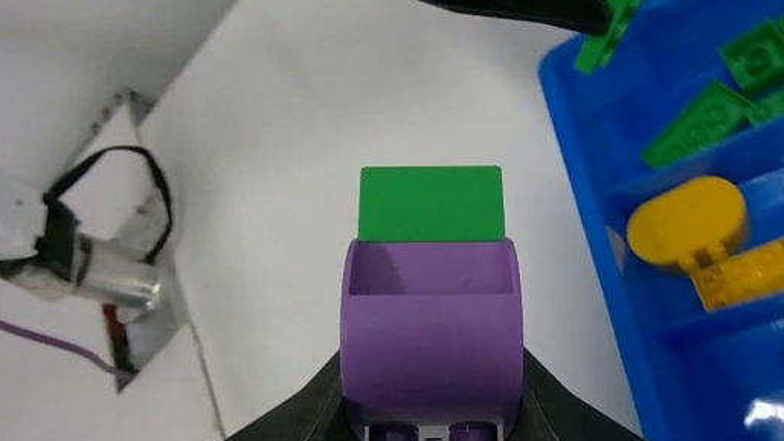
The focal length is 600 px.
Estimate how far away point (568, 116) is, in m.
0.34
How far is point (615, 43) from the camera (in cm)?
28.1
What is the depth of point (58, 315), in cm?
77.2
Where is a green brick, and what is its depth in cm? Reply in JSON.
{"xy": [408, 203], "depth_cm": 13.2}
